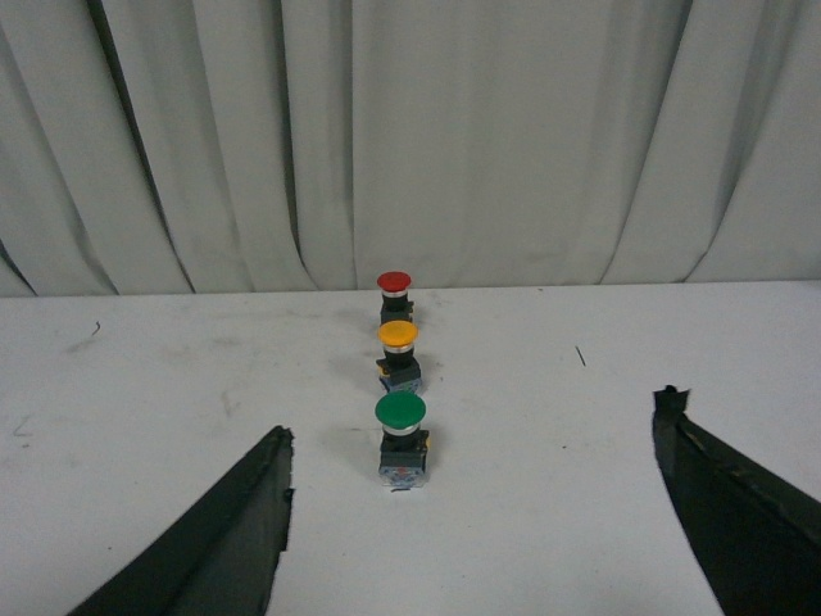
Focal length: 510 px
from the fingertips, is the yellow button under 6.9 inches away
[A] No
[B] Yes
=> [A] No
